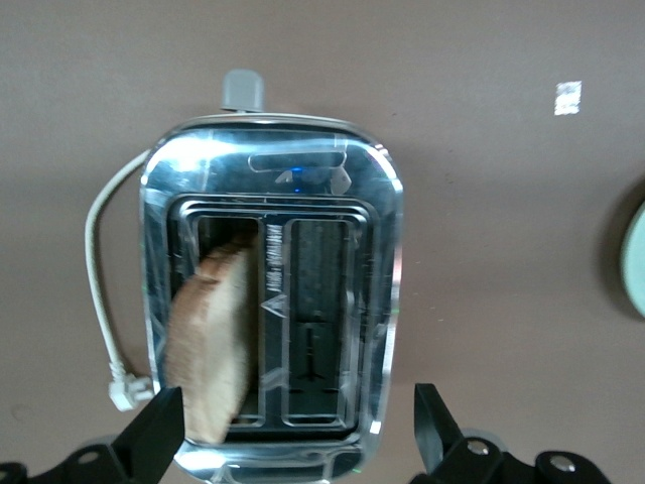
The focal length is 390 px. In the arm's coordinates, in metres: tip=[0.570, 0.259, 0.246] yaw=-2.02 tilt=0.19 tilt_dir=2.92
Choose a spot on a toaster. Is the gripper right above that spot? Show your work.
Toaster: at (271, 293)
Spot straight below the gripper: (303, 306)
Gap right in the image ≈ -0.019 m
Gap up in the image ≈ 0.015 m
Image right, in the arm's axes = (cos(yaw), sin(yaw)) = (cos(-2.02), sin(-2.02)) = (-0.434, -0.901)
Image up, in the arm's axes = (-sin(yaw), cos(yaw)) = (0.901, -0.434)
Move = gap right × image right + gap up × image up = -0.019 × (-0.434, -0.901) + 0.015 × (0.901, -0.434) = (0.022, 0.011) m
Target = tip + move = (0.570, 0.259) + (0.022, 0.011) = (0.592, 0.270) m
Length of the move = √(0.022² + 0.011²) = 0.025 m
Lined up (within 0.02 m)? 0.025 ≥ 0.02, so no
